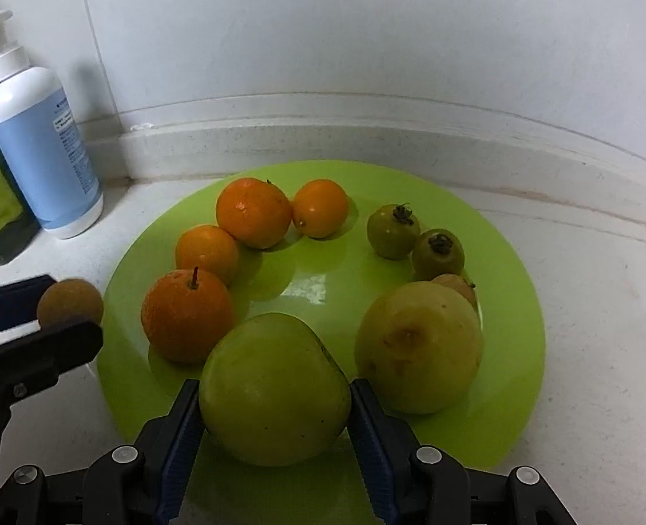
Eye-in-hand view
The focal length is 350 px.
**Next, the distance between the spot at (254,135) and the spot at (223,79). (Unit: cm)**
5.0cm or so.

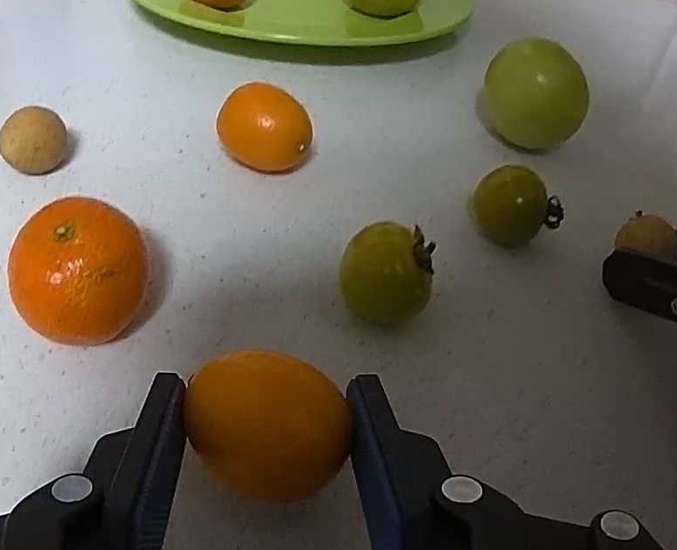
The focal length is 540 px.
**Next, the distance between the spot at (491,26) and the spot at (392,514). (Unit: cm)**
32.7cm or so.

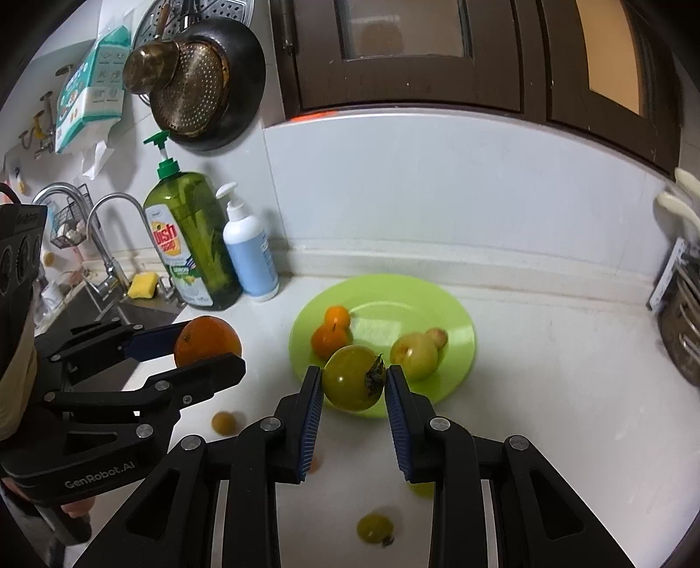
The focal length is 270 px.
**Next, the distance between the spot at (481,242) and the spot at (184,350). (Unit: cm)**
37.8cm or so.

